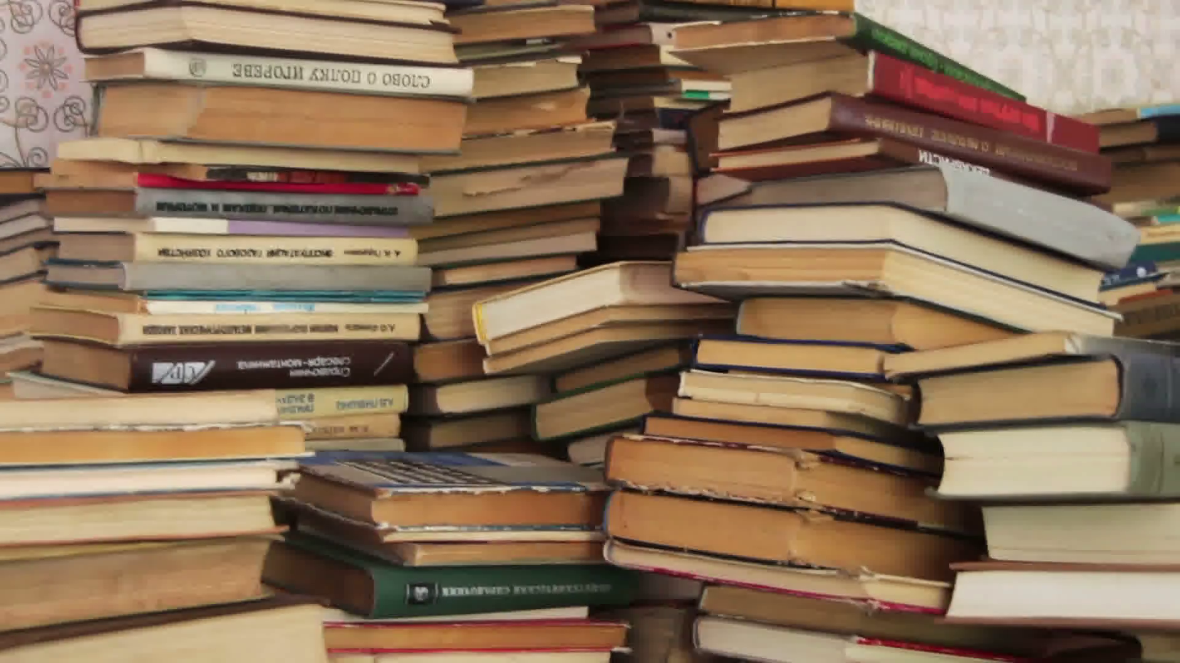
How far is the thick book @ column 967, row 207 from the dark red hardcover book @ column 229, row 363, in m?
0.437 m.
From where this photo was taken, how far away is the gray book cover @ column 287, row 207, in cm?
156.7 cm.
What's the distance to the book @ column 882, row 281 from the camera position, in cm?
136.8 cm.
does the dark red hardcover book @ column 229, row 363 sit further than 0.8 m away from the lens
Yes.
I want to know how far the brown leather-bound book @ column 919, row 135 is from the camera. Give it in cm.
141.3 cm.
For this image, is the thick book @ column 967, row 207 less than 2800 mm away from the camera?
Yes.
